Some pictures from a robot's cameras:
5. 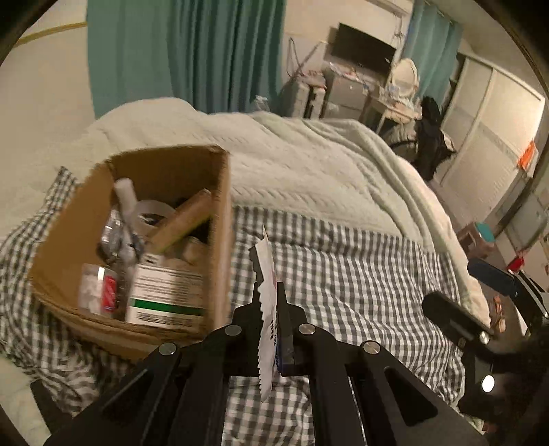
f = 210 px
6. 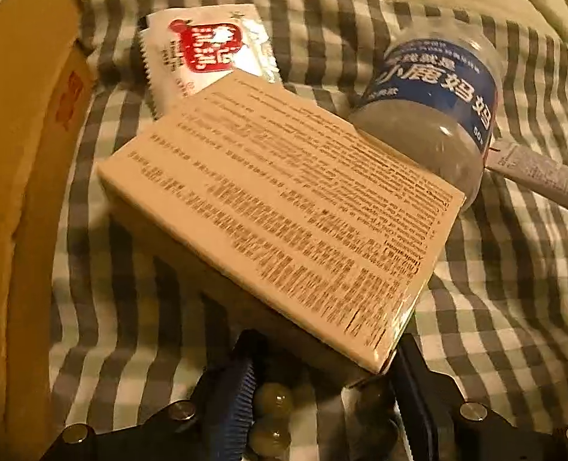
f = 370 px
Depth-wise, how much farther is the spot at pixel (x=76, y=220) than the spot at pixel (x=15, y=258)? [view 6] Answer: 1.6 in
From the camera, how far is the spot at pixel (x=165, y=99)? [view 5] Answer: 23.7 in
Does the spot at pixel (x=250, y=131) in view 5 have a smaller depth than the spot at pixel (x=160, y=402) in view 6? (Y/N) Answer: N
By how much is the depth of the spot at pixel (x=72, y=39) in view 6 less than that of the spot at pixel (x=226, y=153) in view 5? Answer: 6.9 in
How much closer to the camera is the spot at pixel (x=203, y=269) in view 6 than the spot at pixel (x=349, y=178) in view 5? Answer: 16.6 in
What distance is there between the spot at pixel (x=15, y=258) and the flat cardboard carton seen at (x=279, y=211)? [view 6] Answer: 3.1 in
